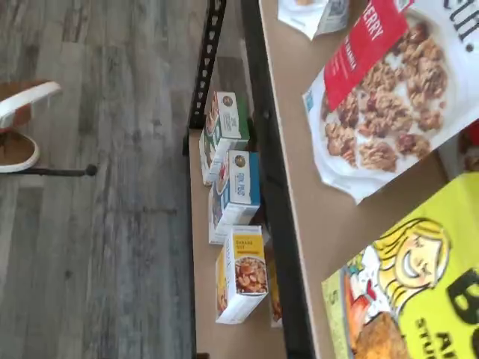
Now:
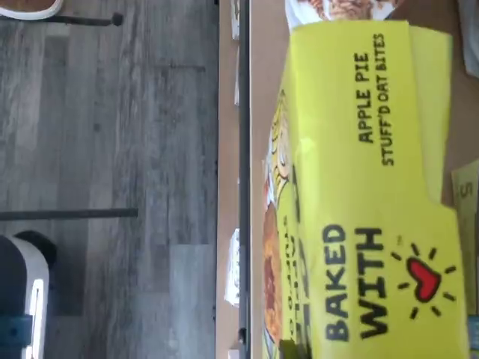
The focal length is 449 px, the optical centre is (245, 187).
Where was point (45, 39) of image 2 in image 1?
[18, 189]
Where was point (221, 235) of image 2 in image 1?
out of view
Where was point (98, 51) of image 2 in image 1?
[72, 200]
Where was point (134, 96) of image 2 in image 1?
[107, 241]
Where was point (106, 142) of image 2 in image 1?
[77, 288]
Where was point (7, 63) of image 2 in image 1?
out of view
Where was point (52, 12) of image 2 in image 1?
[28, 164]
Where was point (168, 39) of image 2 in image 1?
[140, 186]
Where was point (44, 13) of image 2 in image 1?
[21, 165]
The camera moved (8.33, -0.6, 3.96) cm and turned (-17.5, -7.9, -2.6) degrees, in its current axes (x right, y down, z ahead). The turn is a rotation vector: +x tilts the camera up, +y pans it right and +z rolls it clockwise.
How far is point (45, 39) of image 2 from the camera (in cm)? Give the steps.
In image 1: (18, 189)
Lens distortion: small
With the camera's turn undone = (18, 189) rotated by (17.5, 7.9, 2.6) degrees = (86, 42)
Shift in x = 86 - 45 = 41 px
Pixels from centre = 86 - 245 = -159 px
Depth = (focal length · move right - pixels from centre · move ahead) / shift = (449 · 8.33 - (-159) · 3.96) / 41 = (3740.17 - (-629.64)) / 41 = 4369.81 / 41 = 106.6 cm
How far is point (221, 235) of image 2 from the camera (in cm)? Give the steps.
In image 1: out of view, so can't triangulate
Estimated depth ≈ 91.9 cm
